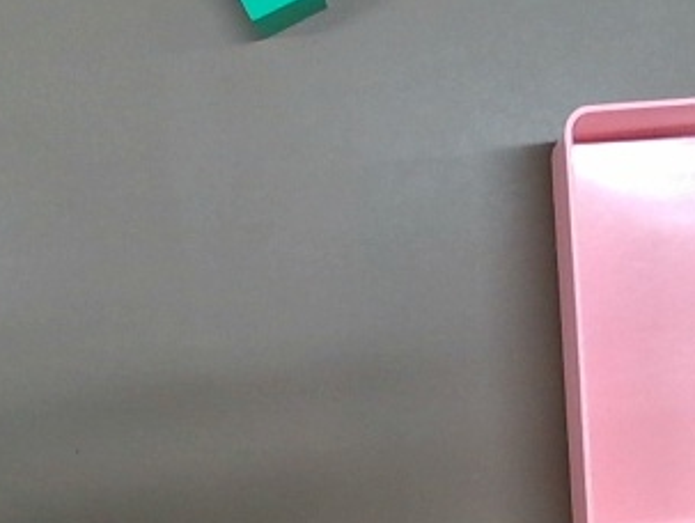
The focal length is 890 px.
How far back from the lens is the point at (152,5)? -> 618 mm.
How far back from the lens is the point at (551,248)? -> 609 mm.
How far back from the lens is the point at (170,381)? -> 624 mm.
